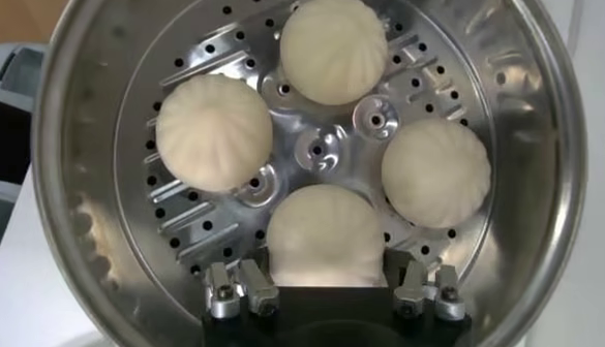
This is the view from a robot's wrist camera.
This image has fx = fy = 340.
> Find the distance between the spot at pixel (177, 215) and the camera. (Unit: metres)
0.240 metres.
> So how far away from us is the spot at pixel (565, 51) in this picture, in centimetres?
19.5 centimetres.
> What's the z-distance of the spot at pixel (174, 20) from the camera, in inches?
9.8 inches.
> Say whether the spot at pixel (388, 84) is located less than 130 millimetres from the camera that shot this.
No.
